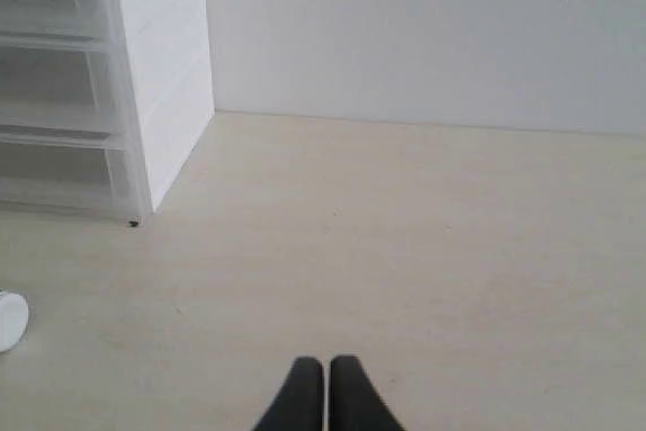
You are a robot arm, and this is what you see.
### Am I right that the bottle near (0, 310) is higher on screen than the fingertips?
yes

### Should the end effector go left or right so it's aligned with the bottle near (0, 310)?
left

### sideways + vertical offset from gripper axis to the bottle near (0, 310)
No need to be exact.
left 18 centimetres; down 7 centimetres

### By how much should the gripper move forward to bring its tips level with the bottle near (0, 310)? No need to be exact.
18 centimetres

